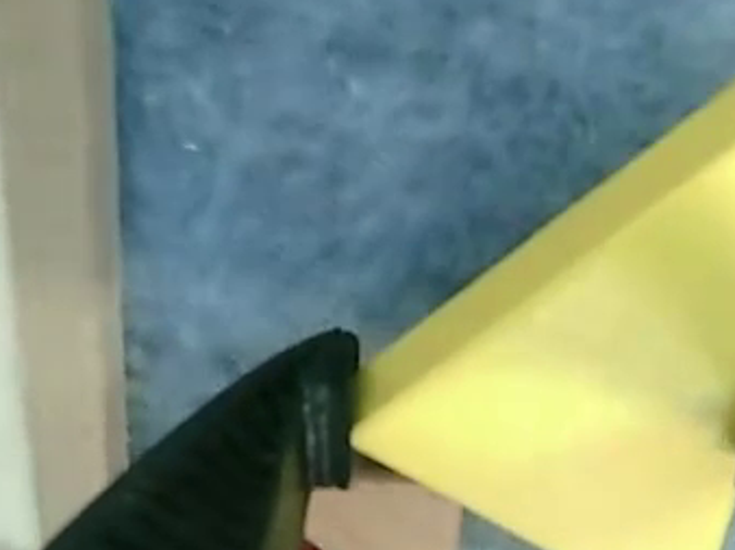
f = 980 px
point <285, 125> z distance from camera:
11.3 centimetres.
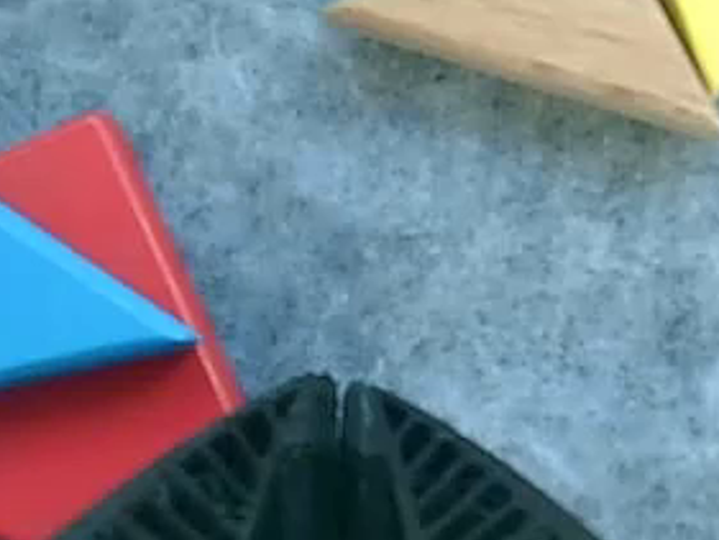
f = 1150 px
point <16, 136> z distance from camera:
14.0 centimetres.
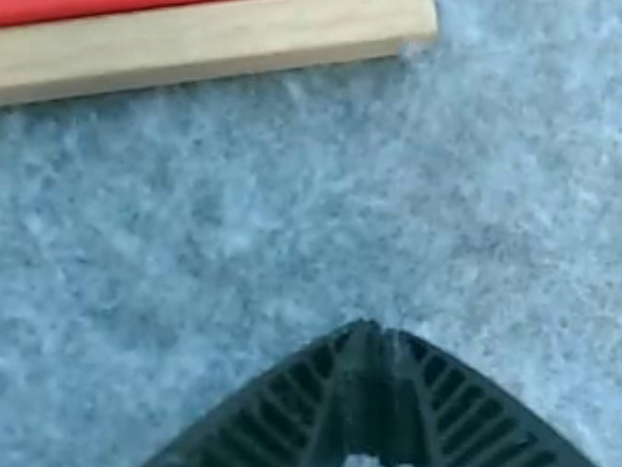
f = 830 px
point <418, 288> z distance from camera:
13.3 centimetres.
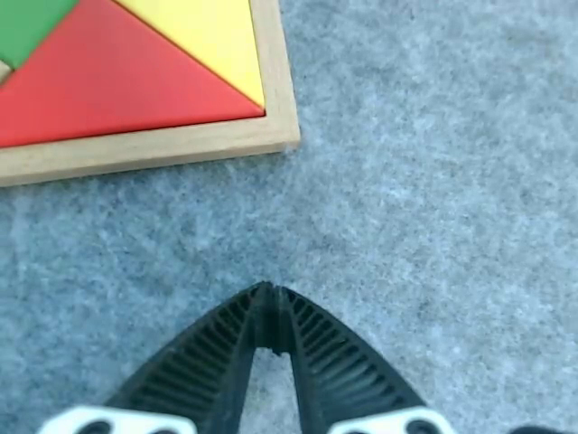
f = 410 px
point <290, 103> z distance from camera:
13.1 centimetres.
